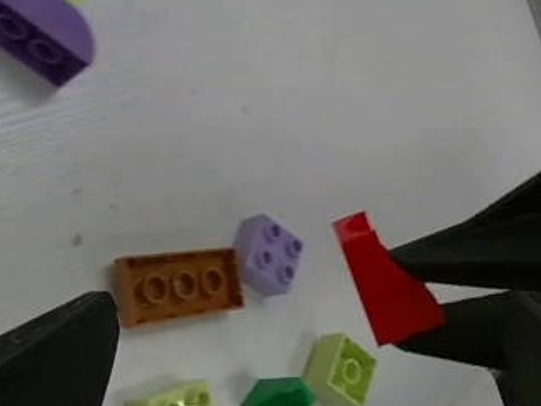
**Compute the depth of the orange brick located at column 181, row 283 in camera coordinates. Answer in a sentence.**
In camera coordinates, the orange brick located at column 181, row 283 has a depth of 12.5 inches.

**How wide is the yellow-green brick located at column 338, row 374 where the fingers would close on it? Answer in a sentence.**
A grasp on the yellow-green brick located at column 338, row 374 requires a jaw opening of about 1.5 inches.

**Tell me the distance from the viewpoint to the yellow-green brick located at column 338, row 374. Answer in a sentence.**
The picture puts the yellow-green brick located at column 338, row 374 at a depth of 14.3 inches.

